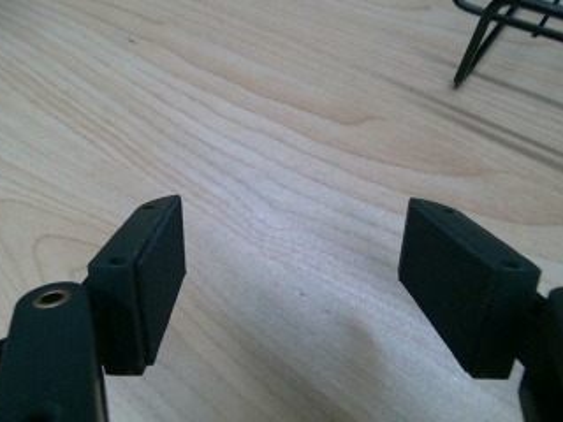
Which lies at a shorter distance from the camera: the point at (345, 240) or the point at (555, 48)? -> the point at (345, 240)
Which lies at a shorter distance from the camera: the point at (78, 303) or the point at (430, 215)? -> the point at (78, 303)
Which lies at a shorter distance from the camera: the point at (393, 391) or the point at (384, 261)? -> the point at (393, 391)
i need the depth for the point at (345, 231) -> 14.3 centimetres
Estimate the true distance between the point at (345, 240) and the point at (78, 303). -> 9.7 centimetres
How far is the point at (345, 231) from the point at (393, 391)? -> 5.5 centimetres
